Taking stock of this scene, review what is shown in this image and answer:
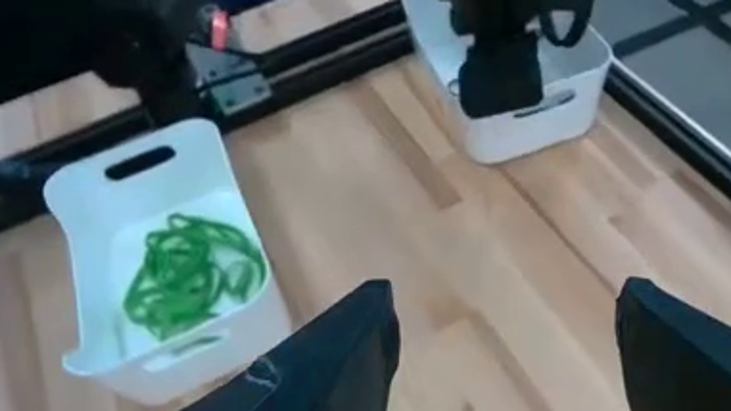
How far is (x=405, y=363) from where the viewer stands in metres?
0.453

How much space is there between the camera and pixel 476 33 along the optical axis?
464 mm

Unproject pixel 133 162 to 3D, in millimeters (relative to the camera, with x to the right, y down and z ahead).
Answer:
(-186, -35, 543)

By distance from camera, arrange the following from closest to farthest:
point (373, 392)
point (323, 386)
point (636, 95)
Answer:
point (323, 386) < point (373, 392) < point (636, 95)

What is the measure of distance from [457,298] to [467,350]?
0.044 meters

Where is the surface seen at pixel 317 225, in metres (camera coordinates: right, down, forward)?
(-0.039, 0.017, 0.549)

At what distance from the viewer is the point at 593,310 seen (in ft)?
1.468

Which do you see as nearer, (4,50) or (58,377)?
(58,377)

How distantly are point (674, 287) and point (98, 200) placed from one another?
1.521 ft

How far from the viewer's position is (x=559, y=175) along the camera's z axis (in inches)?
20.92

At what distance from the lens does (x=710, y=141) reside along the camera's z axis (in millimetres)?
506

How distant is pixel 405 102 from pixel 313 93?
3.87 inches

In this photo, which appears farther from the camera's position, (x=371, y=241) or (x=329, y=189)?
(x=329, y=189)

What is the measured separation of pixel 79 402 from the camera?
0.487 m

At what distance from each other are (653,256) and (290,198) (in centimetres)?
31.4

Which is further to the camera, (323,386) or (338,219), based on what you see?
(338,219)

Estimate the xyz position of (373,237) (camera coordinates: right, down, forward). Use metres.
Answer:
(0.008, 0.026, 0.529)

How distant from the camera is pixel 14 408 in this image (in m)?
0.496

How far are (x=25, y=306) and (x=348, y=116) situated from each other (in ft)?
1.050

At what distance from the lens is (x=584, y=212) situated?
1.651ft

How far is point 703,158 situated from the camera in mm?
499

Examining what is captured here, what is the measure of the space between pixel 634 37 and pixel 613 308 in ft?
5.484

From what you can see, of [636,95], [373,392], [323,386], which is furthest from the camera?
[636,95]
